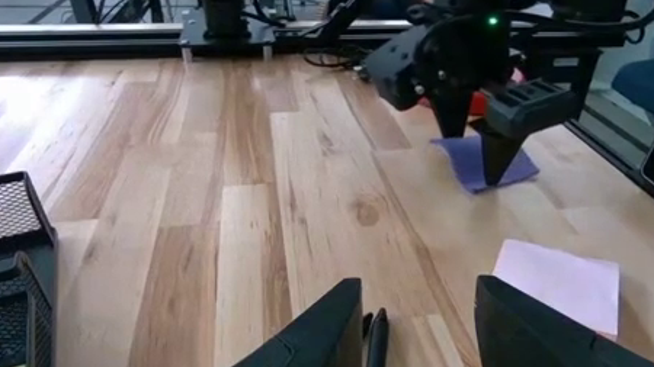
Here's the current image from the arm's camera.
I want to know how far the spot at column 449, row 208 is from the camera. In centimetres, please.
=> Roughly 37.6 centimetres.
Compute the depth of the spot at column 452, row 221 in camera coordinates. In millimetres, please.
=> Roughly 360 millimetres.
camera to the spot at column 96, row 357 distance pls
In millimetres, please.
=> Roughly 262 millimetres.
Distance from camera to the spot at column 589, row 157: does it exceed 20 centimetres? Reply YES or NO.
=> YES.
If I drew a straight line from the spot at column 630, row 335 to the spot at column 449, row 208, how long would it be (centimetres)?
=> Roughly 16.1 centimetres.
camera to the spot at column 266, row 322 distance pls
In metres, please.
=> Roughly 0.279 metres.
